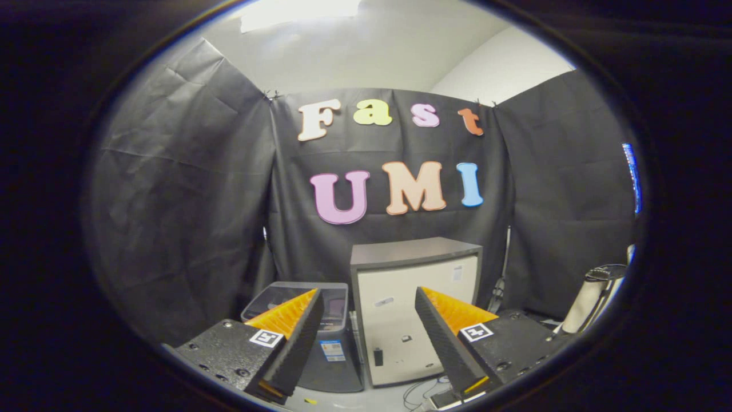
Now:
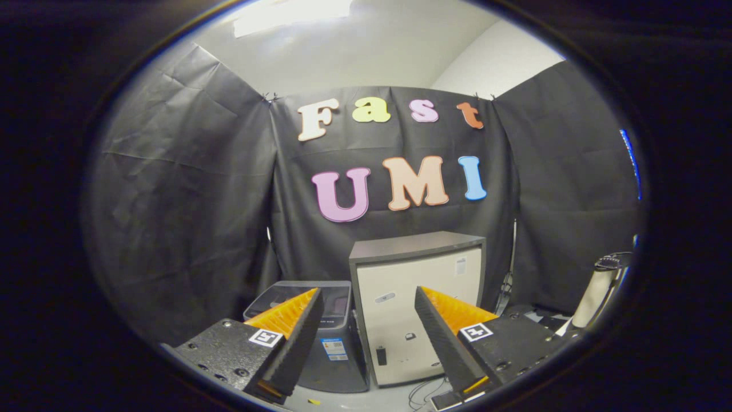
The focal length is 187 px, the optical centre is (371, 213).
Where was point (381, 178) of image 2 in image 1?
[380, 181]
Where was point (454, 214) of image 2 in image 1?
[450, 219]
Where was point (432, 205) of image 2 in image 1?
[429, 210]
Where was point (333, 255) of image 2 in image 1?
[330, 257]
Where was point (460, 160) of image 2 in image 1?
[458, 166]
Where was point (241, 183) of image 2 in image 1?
[239, 182]
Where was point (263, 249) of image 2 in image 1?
[259, 250]
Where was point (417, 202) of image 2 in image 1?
[415, 207]
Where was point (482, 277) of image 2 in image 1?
[477, 284]
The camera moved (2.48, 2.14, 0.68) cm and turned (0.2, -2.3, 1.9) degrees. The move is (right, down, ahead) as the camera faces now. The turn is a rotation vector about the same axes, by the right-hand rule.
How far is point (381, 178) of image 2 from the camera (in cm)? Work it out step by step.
Match in image 1: (380, 181)
Lens distortion: small
With the camera's turn undone = (380, 181) rotated by (-0.2, 2.3, -1.9) degrees = (386, 181)
Parallax in x = 386 - 381 = 5 px, too small to triangulate
Depth ≈ 91.4 cm
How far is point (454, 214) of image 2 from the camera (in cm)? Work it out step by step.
Match in image 1: (450, 219)
Lens distortion: small
With the camera's turn undone = (450, 219) rotated by (-0.2, 2.3, -1.9) degrees = (459, 217)
Parallax in x = 459 - 454 = 5 px, too small to triangulate
Depth ≈ 93.2 cm
